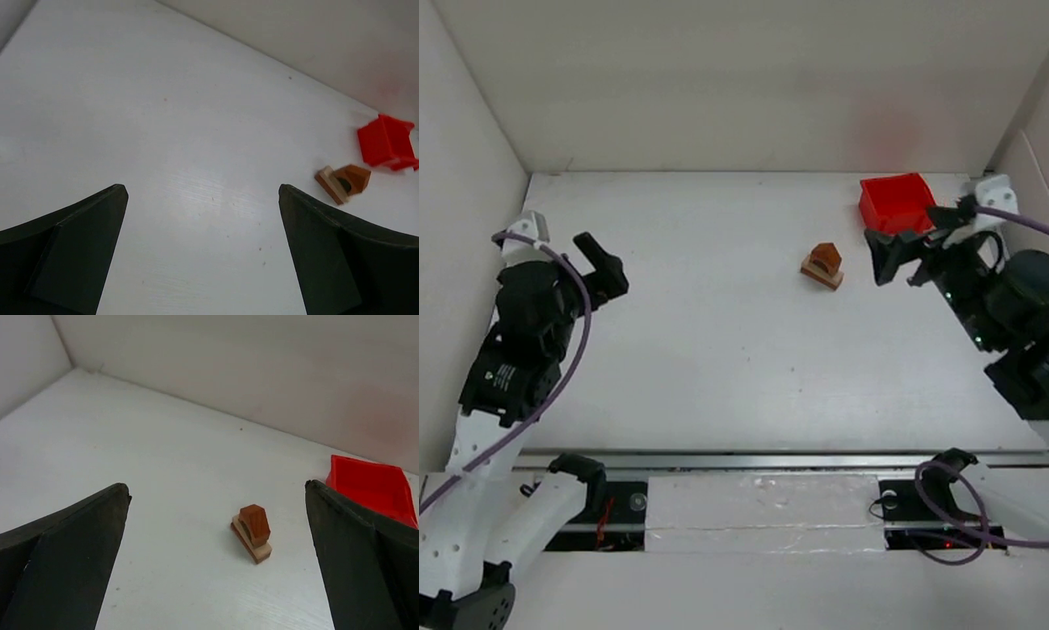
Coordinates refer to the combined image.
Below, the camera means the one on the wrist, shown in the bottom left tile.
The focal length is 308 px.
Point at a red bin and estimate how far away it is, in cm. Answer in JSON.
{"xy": [371, 487], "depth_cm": 64.1}
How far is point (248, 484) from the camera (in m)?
0.66
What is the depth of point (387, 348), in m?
0.55
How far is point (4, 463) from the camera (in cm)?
67.4
